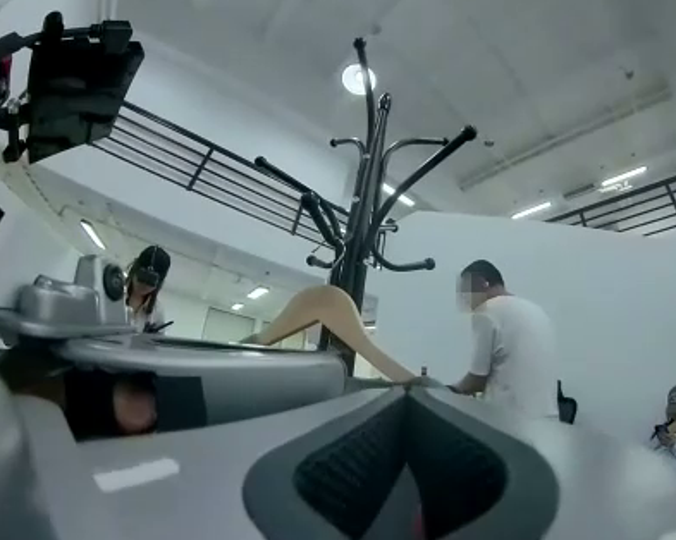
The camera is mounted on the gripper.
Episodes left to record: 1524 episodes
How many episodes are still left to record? 1524 episodes
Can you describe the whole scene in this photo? This is a wide, low-angle view of a bright indoor space with white walls, ceiling lights and black railings higher up. A dark stand with many curved arms rises in the middle, with a wooden hanger in front of it and grey machine parts filling the foreground. One person in a white top stands on the right, and another with dark headwear is on the left.
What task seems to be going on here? Handling a clothes hanger, perhaps hanging it up
What's the camera depth reading for the point at (279, 202)? Report lengths in m. 4.04 metres
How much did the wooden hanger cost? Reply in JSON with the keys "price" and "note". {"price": null, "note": "The photo can't show what the hanger cost."}
